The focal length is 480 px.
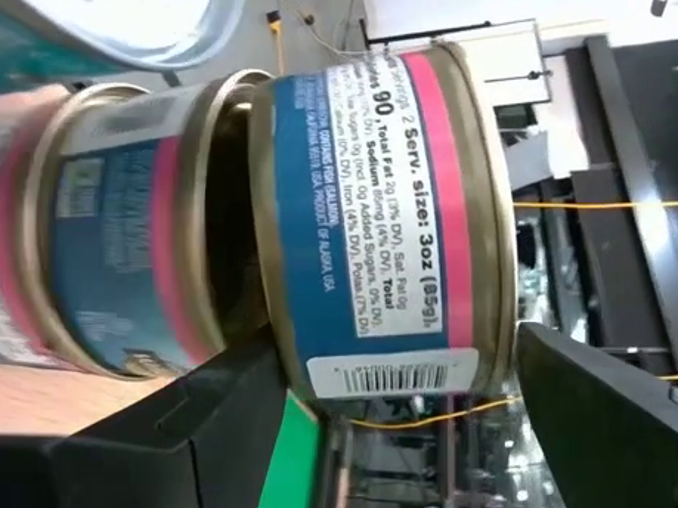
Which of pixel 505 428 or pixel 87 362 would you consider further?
pixel 505 428

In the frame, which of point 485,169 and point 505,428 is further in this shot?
point 505,428

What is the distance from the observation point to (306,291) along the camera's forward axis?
3.62 inches

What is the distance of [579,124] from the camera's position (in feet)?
12.27

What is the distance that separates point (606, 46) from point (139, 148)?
4639 mm

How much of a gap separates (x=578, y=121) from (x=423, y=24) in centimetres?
147.6

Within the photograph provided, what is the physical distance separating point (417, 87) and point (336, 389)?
6.4 centimetres

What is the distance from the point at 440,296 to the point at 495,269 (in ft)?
0.04

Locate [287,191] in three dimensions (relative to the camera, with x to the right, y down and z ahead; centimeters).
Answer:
(-1.0, -1.2, 9.0)

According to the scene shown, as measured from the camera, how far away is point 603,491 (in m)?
0.07

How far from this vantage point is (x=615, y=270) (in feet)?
10.85

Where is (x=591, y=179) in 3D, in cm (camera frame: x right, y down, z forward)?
(189.9, -56.2, 356.3)

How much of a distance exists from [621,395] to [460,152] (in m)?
0.05

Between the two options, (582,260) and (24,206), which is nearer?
(24,206)

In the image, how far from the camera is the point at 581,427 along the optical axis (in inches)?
2.92

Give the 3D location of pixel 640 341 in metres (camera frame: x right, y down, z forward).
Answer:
(1.993, 0.582, 3.114)

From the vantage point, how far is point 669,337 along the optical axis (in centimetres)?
307.1

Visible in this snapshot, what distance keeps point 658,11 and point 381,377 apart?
466.0 cm

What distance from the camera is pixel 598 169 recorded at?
11.713 feet

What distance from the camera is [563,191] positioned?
3.64 m

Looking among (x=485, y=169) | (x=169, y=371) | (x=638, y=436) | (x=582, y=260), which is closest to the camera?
(x=638, y=436)

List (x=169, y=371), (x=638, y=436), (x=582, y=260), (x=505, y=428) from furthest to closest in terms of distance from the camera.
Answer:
(x=582, y=260)
(x=505, y=428)
(x=169, y=371)
(x=638, y=436)

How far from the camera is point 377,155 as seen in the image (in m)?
0.09
